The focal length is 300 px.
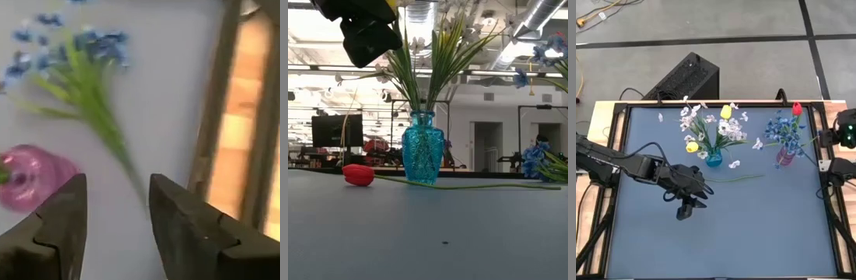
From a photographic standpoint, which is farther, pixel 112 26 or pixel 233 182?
pixel 112 26

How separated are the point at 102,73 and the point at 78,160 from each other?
0.353ft

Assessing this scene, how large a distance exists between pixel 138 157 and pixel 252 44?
172 millimetres

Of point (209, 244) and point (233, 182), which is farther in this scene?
point (233, 182)

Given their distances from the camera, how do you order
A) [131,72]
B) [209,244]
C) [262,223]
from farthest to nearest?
1. [131,72]
2. [262,223]
3. [209,244]

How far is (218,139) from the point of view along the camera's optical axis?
1.037 feet

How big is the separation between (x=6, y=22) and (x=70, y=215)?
38.6 cm

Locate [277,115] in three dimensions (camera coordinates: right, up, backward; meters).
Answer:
(0.131, 0.024, -0.310)

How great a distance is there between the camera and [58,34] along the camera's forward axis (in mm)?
364

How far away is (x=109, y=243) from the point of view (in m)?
0.304

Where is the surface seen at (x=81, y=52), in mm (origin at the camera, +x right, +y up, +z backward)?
(-72, 108, -354)

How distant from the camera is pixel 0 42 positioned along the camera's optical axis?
36.7cm

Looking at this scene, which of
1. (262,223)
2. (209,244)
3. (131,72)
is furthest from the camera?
(131,72)

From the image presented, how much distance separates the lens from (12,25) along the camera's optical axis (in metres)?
0.372

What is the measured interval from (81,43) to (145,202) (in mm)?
204

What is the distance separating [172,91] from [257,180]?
12.4 centimetres

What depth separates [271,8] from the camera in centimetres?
33.2

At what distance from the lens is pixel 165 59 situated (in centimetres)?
34.5

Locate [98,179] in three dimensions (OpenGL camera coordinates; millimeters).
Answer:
(-45, -43, -319)

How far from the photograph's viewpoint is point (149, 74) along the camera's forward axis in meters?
0.342

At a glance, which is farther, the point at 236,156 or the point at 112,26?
the point at 112,26

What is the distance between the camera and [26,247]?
0.177 feet

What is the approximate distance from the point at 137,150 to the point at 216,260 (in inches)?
10.23
